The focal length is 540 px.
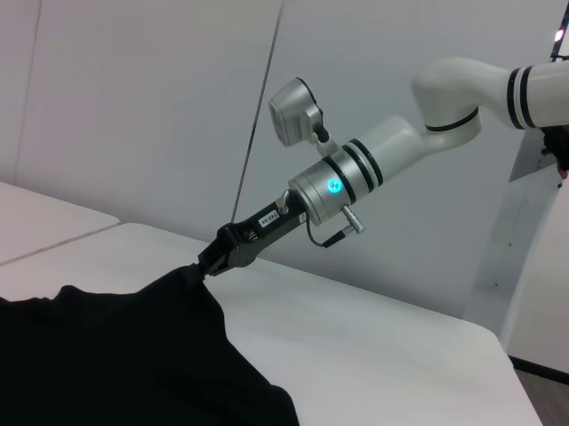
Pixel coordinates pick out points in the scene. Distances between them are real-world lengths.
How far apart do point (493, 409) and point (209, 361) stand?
0.283 meters

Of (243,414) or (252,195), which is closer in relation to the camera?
(243,414)

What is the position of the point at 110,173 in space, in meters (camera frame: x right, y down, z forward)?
(-0.274, -0.070, 0.889)

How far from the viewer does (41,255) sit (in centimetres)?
63.2

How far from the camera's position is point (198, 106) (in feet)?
2.780

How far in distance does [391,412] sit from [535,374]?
1924 mm

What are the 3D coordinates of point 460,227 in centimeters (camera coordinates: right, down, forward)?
(26.9, 1.7, 80.7)

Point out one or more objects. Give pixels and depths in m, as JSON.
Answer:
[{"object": "shirt", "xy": [116, 354], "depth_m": 0.429}]

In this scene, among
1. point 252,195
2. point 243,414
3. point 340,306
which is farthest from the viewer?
point 252,195

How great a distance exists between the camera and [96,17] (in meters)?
0.845

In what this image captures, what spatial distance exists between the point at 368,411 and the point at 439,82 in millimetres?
309

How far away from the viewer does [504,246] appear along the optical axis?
1.848 metres

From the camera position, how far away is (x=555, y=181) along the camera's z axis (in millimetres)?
1793

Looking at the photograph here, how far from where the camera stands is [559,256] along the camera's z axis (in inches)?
79.37

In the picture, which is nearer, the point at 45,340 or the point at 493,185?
the point at 45,340

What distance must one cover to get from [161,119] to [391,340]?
0.490m

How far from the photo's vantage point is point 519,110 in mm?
482

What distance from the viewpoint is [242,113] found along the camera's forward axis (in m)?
0.839
